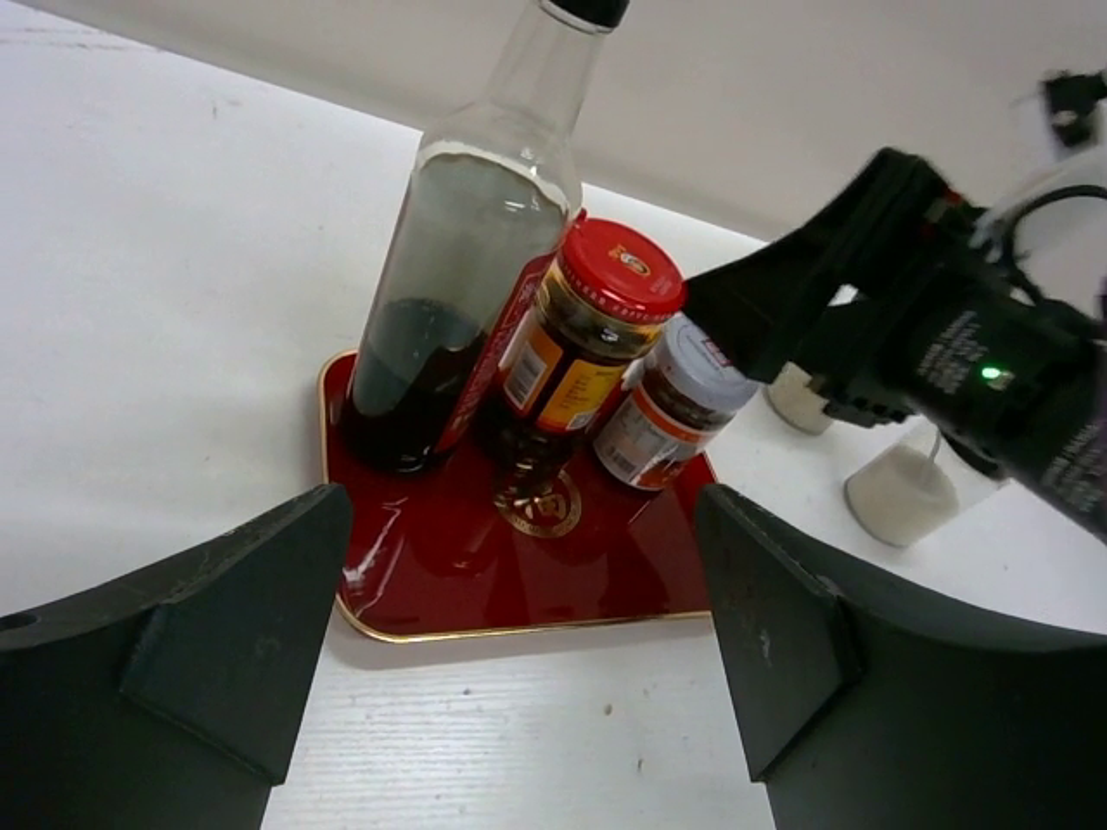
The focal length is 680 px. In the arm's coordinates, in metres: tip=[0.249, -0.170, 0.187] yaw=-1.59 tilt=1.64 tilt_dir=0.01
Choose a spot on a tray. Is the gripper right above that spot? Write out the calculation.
Tray: pixel (443, 566)
Spot straight below the gripper: (344, 746)
Error right in the image ≈ 0.029 m
Error up in the image ≈ 0.086 m
Image right, in the arm's axes = (cos(yaw), sin(yaw)) = (cos(-1.59), sin(-1.59)) = (-0.019, -1.000)
Image up, in the arm's axes = (-sin(yaw), cos(yaw)) = (1.000, -0.019)
Move = error right × image right + error up × image up = 0.029 × (-0.019, -1.000) + 0.086 × (1.000, -0.019) = (0.085, -0.031) m
New position = tip + move = (0.249, -0.170) + (0.085, -0.031) = (0.334, -0.201) m
Length of the move = √(0.085² + (-0.031)²) = 0.090 m
Lined up (within 0.02 m)? 0.090 ≥ 0.02, so no
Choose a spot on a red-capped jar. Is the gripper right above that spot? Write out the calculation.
Red-capped jar: pixel (609, 293)
Spot straight below the gripper: (344, 746)
Error right in the image ≈ 0.052 m
Error up in the image ≈ 0.149 m
Image right, in the arm's axes = (cos(yaw), sin(yaw)) = (cos(-1.59), sin(-1.59)) = (-0.019, -1.000)
Image up, in the arm's axes = (-sin(yaw), cos(yaw)) = (1.000, -0.019)
Move = error right × image right + error up × image up = 0.052 × (-0.019, -1.000) + 0.149 × (1.000, -0.019) = (0.148, -0.055) m
New position = tip + move = (0.249, -0.170) + (0.148, -0.055) = (0.397, -0.225) m
Length of the move = √(0.148² + (-0.055)²) = 0.158 m
Lined up (within 0.02 m)? 0.158 ≥ 0.02, so no
